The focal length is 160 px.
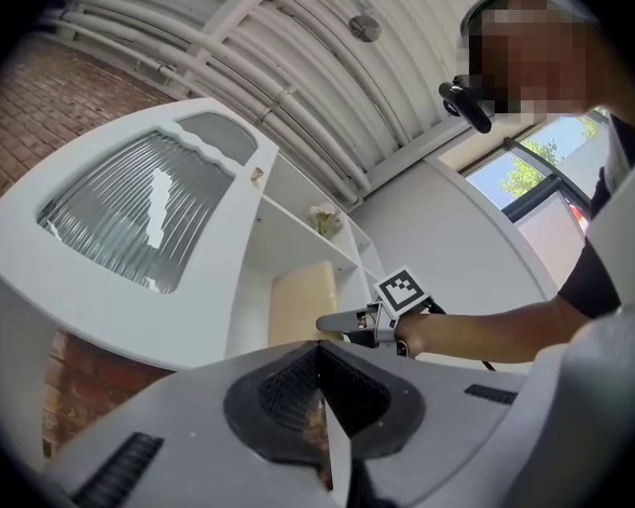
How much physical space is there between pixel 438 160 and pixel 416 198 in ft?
1.713

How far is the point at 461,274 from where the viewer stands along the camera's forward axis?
31.56 inches

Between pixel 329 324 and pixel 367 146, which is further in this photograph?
pixel 367 146

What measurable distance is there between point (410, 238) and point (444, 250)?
11.07 inches

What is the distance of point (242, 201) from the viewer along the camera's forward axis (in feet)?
0.832

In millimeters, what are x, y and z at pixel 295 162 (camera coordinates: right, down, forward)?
(-175, -746, 1217)

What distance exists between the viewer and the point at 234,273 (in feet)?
0.593

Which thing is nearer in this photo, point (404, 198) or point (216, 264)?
point (216, 264)

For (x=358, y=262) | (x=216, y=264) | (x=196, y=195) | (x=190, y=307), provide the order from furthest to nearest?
(x=358, y=262) > (x=196, y=195) > (x=216, y=264) > (x=190, y=307)

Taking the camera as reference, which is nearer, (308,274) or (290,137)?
(308,274)

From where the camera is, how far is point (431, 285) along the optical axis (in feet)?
2.990

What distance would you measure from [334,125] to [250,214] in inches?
62.69

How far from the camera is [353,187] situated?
5.252ft

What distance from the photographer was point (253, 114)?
0.893 metres

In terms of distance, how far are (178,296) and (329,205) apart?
637mm

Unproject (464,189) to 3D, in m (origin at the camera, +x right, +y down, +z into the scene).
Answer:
(1.147, -0.513, 0.970)

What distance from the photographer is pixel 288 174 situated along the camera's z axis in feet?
2.033

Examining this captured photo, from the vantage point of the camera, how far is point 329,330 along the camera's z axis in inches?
9.69

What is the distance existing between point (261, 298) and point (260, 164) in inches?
15.15

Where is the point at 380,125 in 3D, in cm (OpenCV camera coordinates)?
(62.6, -129.6, 133.4)

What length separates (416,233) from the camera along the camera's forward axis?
3.750ft

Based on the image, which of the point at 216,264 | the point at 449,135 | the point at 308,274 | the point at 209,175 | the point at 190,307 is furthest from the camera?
the point at 449,135

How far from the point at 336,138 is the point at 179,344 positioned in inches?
71.92
